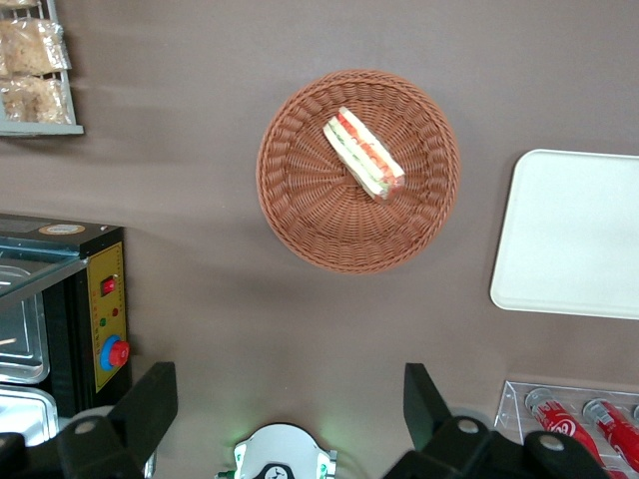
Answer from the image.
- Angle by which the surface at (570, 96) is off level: 0°
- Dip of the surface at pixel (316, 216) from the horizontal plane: 3°
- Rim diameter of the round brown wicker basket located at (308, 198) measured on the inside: 10.9 inches
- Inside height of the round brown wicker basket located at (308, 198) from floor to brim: 1.9 inches
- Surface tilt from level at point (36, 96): 6°
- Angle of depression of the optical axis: 75°
